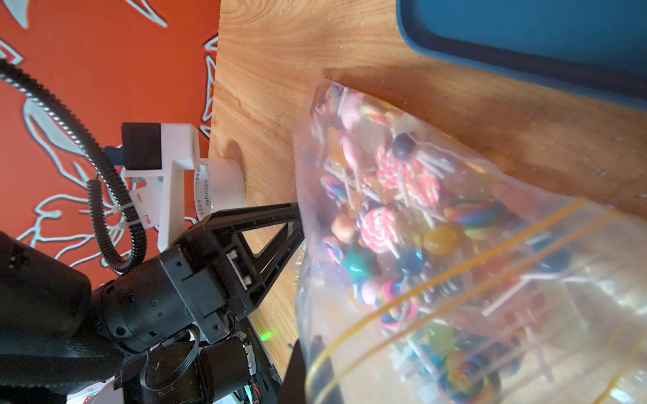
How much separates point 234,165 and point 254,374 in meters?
0.281

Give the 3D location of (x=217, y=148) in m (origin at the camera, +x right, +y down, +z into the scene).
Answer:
(-0.187, -0.087, 0.452)

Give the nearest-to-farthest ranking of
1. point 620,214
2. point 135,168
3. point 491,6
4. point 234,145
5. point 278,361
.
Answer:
1. point 620,214
2. point 491,6
3. point 135,168
4. point 278,361
5. point 234,145

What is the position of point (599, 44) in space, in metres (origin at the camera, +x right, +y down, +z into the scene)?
(0.106, -0.057, 0.107)

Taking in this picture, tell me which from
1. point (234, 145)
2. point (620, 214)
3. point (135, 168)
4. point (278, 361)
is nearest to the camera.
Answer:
point (620, 214)

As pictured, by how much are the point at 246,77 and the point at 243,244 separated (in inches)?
9.65

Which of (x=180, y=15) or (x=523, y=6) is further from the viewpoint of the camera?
(x=180, y=15)

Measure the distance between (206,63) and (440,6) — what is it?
1.463ft

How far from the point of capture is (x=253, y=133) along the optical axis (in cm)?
34.2

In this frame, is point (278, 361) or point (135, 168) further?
point (278, 361)

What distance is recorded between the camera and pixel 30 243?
16.74 inches

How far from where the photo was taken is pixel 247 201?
0.370m

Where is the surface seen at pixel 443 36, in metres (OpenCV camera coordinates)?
(0.066, -0.086, 0.150)

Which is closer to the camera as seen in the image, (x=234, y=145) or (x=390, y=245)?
(x=390, y=245)

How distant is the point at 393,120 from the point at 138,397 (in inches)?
14.43

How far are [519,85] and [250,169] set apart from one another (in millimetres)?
297

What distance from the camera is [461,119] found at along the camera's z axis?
14.8cm

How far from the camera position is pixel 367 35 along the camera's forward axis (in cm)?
19.2

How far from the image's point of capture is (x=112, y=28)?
0.378 meters

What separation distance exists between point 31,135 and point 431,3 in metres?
0.547

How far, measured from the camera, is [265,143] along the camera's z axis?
0.319m

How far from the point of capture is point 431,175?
0.455 feet

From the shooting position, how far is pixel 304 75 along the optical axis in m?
0.251
